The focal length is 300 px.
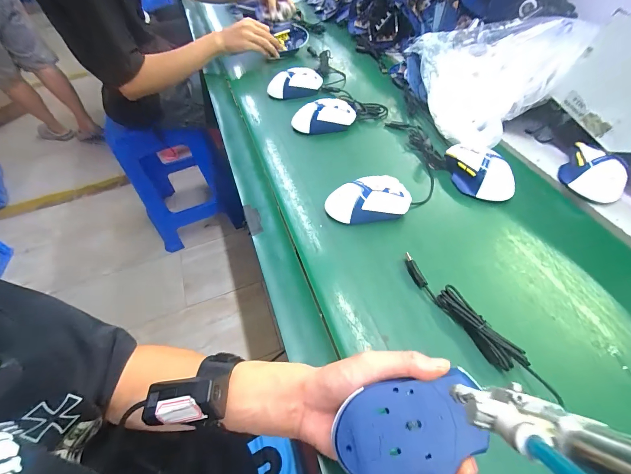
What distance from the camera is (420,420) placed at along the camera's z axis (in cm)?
22.2

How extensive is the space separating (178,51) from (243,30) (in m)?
0.183

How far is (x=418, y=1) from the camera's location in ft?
2.544

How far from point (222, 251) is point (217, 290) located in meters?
0.213

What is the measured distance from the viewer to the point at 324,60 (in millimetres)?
825

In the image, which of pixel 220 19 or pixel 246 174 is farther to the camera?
pixel 220 19

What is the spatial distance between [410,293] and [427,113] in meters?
0.389

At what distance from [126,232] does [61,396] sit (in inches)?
68.46

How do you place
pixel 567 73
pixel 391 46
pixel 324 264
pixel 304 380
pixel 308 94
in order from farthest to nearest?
pixel 391 46 → pixel 308 94 → pixel 567 73 → pixel 324 264 → pixel 304 380

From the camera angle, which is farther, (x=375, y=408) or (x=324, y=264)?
(x=324, y=264)

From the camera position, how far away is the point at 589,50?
439 millimetres

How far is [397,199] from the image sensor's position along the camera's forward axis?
438 mm

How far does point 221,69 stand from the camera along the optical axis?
0.886m

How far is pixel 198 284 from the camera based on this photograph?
1382 mm

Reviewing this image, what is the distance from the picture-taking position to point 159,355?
32.4cm

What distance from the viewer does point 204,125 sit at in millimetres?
1120

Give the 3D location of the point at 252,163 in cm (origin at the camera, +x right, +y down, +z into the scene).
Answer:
(-11.9, -13.8, 56.5)

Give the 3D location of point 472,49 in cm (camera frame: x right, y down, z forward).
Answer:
(33.0, -39.3, 62.7)

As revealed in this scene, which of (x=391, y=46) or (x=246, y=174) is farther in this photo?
(x=391, y=46)

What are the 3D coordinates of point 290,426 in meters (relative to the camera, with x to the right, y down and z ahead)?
(-0.022, 0.164, 0.259)

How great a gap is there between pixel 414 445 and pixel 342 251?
0.244 meters

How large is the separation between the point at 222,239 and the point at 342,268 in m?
1.174

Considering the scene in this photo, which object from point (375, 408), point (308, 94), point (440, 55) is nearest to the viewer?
point (375, 408)
